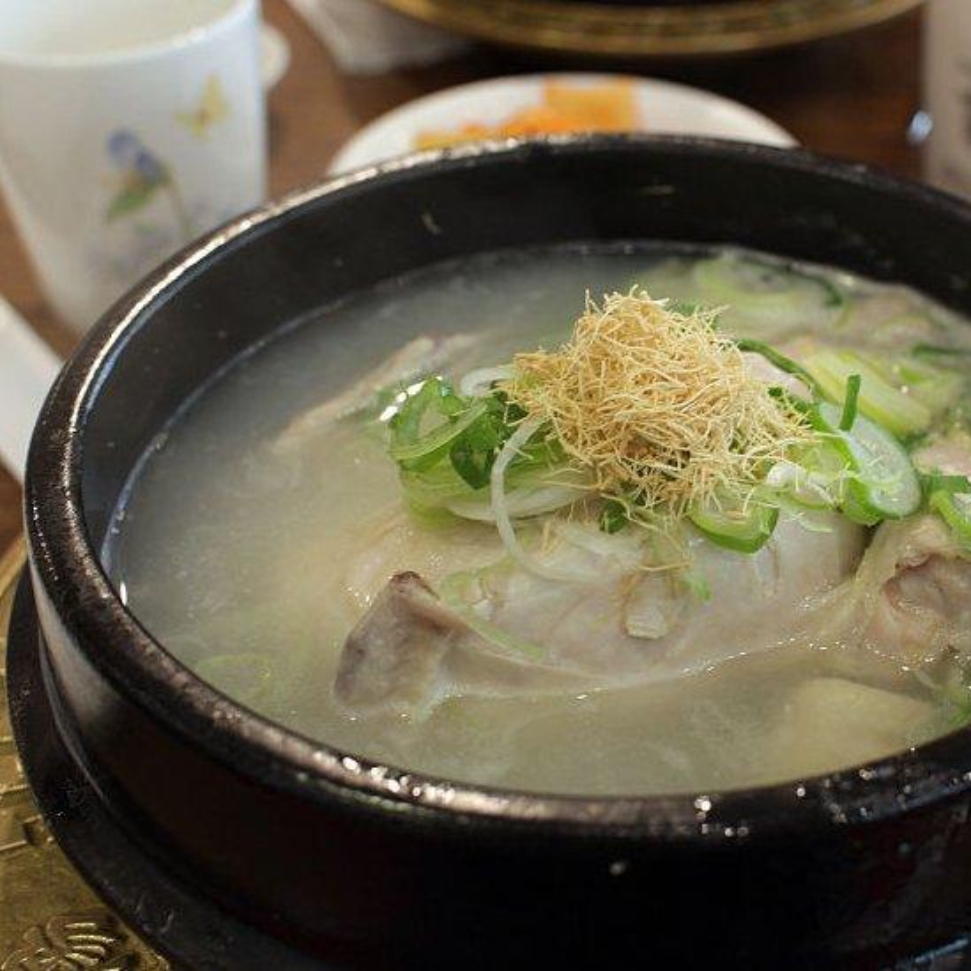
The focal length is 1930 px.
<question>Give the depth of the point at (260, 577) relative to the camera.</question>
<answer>Roughly 326mm.</answer>
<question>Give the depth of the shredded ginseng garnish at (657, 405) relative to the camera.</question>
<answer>Roughly 301mm.</answer>
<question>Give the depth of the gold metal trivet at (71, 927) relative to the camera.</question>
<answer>Roughly 291mm.</answer>
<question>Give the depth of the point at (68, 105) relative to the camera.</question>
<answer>Roughly 418mm.</answer>
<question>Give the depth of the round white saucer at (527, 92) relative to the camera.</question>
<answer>Roughly 517mm.</answer>
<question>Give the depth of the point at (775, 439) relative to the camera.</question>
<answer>Roughly 310mm.</answer>
